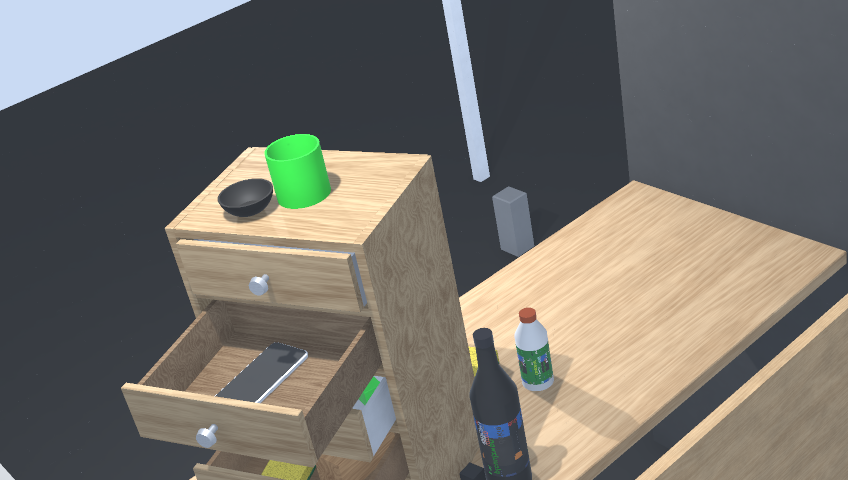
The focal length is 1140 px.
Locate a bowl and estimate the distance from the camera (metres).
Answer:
(246, 197), 1.661 metres

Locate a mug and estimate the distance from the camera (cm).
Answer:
(298, 174), 159.3 cm

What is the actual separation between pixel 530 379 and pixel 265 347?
543 mm

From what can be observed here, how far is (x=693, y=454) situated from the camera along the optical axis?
1560 mm

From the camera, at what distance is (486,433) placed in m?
1.783

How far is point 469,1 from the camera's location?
19.951 ft

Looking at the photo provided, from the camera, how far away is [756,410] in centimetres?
164.4

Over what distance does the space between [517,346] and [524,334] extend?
0.110 feet

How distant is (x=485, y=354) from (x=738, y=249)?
2.680 feet

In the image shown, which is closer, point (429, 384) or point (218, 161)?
point (429, 384)

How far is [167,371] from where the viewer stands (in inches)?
63.80

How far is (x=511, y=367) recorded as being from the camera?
2.119m

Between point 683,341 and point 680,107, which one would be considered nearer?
point 683,341

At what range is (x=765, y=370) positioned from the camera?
1654 millimetres

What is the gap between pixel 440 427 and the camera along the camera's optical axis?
1.792 meters

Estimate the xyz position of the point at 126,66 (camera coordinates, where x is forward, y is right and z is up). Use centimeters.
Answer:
(616.6, -161.5, 94.2)

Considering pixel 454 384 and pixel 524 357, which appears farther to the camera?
pixel 524 357

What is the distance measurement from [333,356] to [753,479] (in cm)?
65.6

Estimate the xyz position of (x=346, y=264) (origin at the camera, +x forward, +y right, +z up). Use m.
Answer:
(1.523, -0.104, -0.033)
